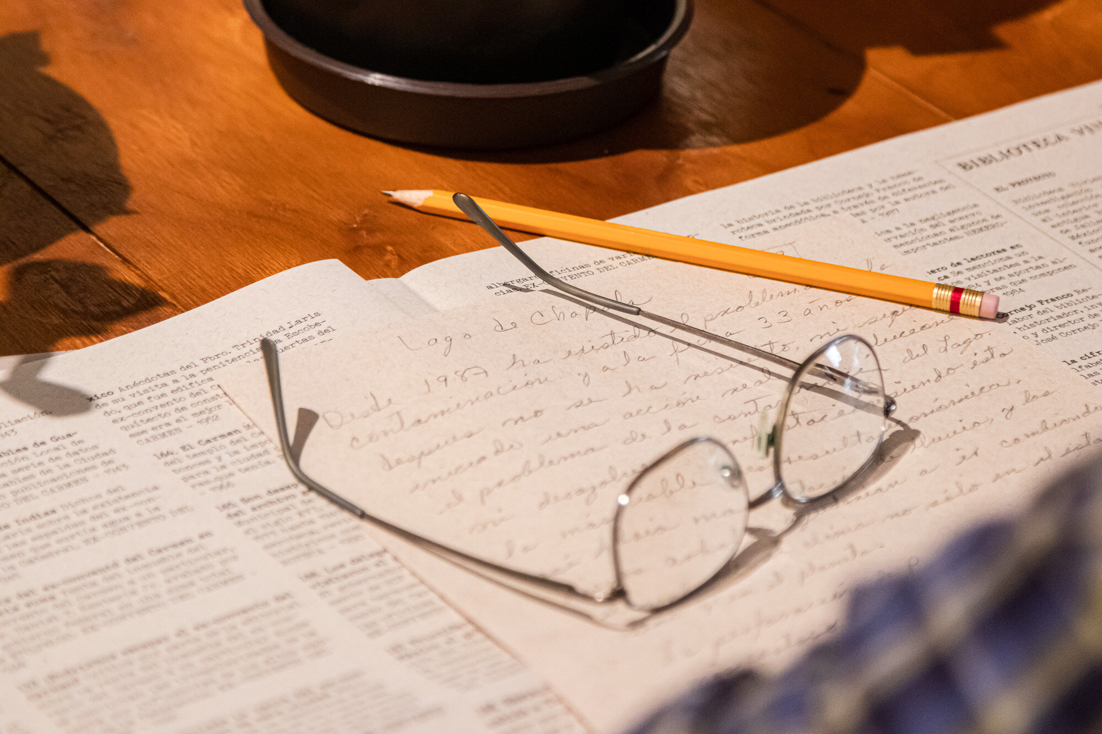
* **larger_object the yellow pencil at x=718, y=256 vs the eyeglass temple arm at x=630, y=309:** The yellow pencil
* **the eyeglass lens at x=680, y=522 overall length:** 4cm
* **viewer distance to the eyeglass lens at x=680, y=522:** 36cm
* **max dimension of the eyeglasses at x=693, y=472:** 14cm
